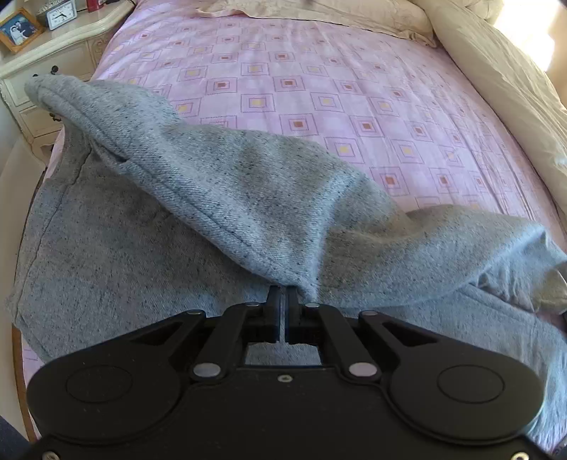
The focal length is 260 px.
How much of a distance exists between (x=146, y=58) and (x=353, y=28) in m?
0.461

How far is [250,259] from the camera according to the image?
139 millimetres

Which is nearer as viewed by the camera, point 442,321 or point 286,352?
point 286,352

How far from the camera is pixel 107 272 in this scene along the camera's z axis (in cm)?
16.1

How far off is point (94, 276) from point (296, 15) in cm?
62.2

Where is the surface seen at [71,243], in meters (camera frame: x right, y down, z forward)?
(-0.177, 0.011, 0.165)

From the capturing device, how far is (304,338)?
0.098m

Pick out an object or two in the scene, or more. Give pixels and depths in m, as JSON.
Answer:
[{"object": "pink checked bed", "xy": [319, 88], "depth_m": 0.306}, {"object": "grey pants", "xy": [106, 265], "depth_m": 0.163}]

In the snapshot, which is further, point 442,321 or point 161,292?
point 442,321

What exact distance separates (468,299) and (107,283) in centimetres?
30.7

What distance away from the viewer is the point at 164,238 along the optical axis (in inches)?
7.05

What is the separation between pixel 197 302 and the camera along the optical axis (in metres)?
0.164

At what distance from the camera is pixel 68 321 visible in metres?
0.140

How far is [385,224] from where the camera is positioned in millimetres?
175

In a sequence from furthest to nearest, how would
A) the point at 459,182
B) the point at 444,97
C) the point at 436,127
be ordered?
the point at 444,97 > the point at 436,127 > the point at 459,182

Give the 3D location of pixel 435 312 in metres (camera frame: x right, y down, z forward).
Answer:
(0.127, 0.071, 0.192)

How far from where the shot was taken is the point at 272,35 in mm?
375
